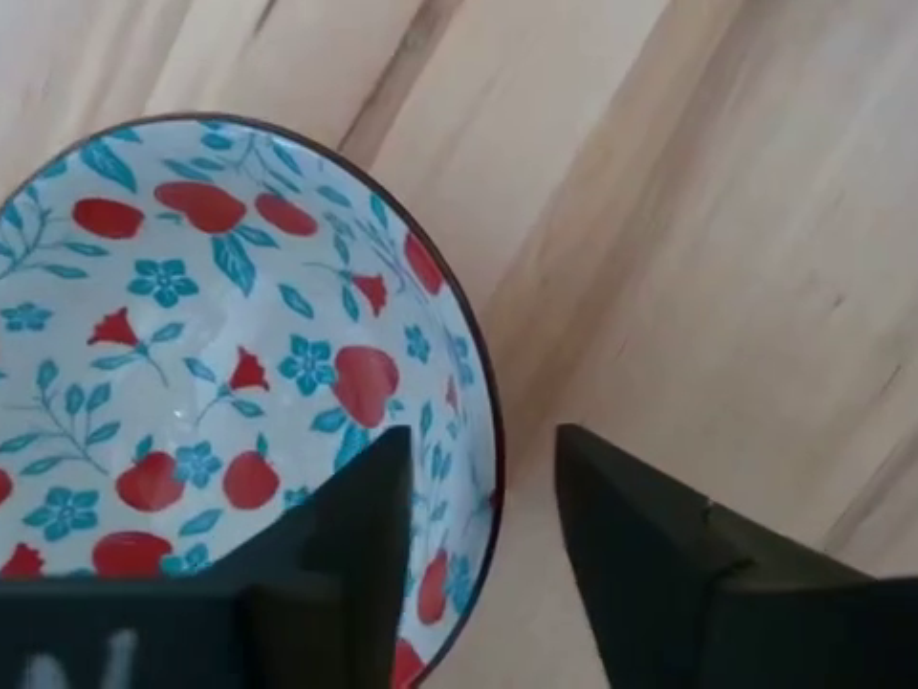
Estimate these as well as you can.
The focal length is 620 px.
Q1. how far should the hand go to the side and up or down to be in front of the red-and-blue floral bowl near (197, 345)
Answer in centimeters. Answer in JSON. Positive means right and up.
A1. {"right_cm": -6.6, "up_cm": 0.6}

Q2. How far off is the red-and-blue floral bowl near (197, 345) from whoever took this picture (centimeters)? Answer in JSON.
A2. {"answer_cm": 14.9}

